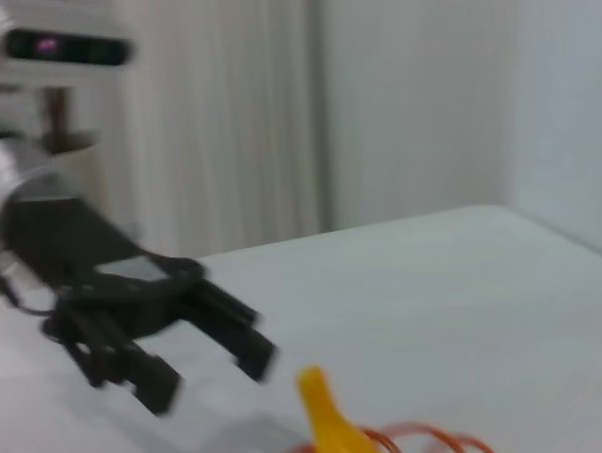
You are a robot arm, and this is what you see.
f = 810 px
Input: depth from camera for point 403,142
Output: ~1.51 metres.
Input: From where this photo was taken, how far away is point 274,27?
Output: ~1.99 metres.
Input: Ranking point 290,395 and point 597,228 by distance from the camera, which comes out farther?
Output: Point 597,228.
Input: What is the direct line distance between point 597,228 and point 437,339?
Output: ~0.21 metres.
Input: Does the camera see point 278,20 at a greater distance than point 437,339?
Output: Yes.
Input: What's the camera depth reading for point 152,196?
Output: ~2.09 metres.
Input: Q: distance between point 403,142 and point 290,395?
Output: ~1.04 metres.
